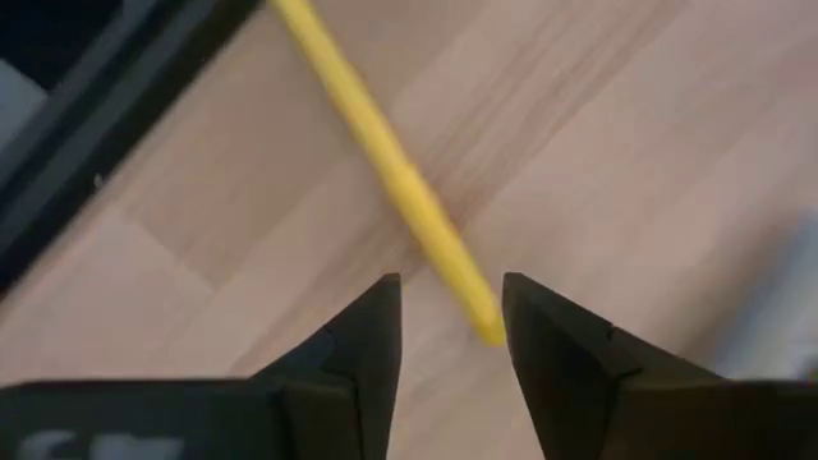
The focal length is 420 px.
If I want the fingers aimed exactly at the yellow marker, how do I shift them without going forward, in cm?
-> left 0.9 cm, up 1.9 cm
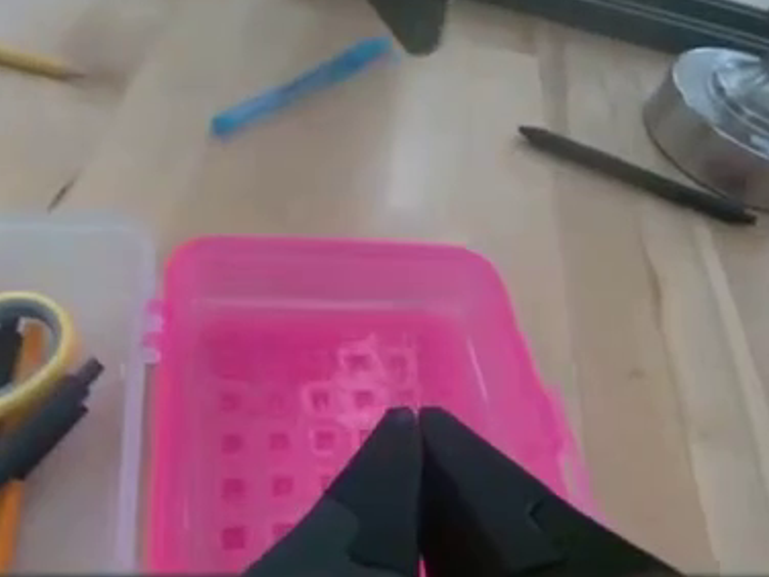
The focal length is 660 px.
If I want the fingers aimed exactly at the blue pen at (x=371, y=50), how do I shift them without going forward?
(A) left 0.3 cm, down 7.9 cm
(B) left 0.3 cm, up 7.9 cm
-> B
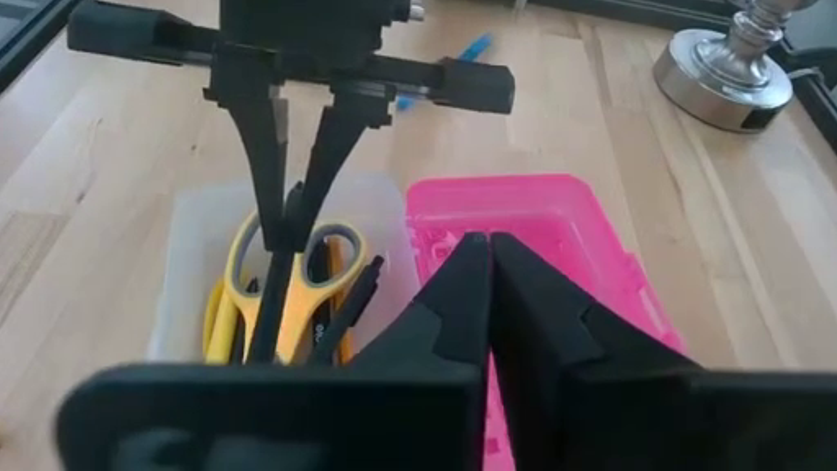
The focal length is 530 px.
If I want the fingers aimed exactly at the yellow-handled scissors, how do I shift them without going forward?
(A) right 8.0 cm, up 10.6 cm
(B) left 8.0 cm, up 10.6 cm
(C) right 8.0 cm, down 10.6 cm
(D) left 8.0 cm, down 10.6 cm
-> D
